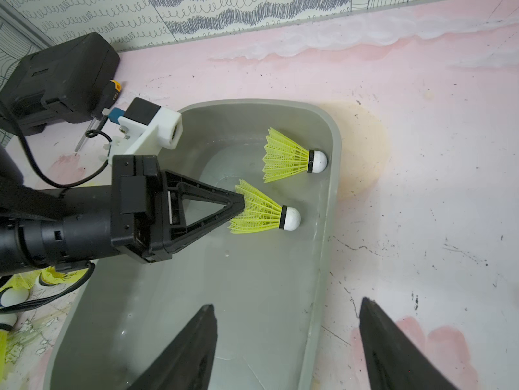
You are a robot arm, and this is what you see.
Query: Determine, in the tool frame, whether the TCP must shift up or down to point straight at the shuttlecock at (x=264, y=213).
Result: The gripper should go down.
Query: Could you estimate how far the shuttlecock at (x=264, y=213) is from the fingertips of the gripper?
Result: My estimate: 154 mm.
